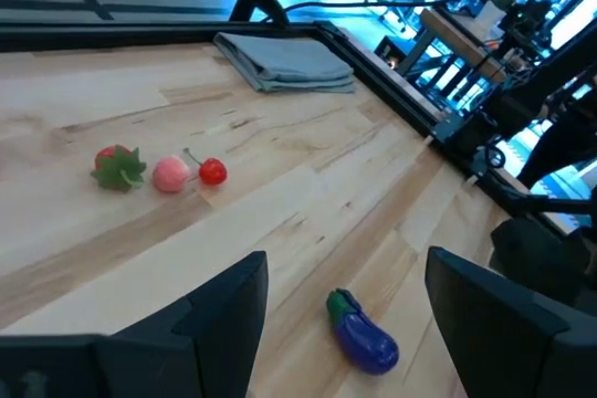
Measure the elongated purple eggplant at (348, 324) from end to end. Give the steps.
True span ≈ 7.1 cm
Edge pixels: (326, 301), (390, 368)
Span in the image = √((390 − 326)² + (368 − 301)²) = 93 px
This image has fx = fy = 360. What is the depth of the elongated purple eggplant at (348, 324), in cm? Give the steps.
Depth = focal length × true span ÷ span in the image = 360 × 7.1 ÷ 93 = 27.5 cm
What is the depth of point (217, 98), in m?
0.426
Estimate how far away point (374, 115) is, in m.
0.623
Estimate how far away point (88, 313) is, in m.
0.220
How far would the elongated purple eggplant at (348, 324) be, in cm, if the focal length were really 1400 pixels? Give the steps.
Depth = focal length × true span ÷ span in the image = 1400 × 7.1 ÷ 93 = 106.9 cm
